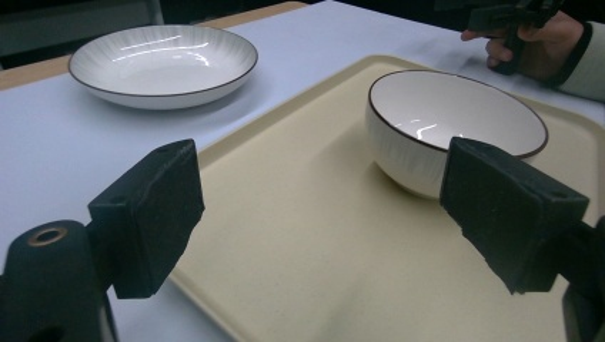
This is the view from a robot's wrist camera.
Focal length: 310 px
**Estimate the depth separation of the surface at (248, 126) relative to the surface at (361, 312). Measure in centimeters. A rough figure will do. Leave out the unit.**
10

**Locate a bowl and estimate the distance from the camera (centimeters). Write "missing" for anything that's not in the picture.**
(450, 128), 25 cm

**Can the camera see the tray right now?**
Yep

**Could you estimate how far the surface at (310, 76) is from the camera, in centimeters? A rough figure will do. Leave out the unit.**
38

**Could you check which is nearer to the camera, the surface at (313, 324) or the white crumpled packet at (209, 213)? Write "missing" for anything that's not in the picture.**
missing

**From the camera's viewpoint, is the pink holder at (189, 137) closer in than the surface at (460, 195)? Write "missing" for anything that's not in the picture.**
missing

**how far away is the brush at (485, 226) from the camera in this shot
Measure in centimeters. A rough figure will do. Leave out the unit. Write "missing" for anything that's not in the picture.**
missing

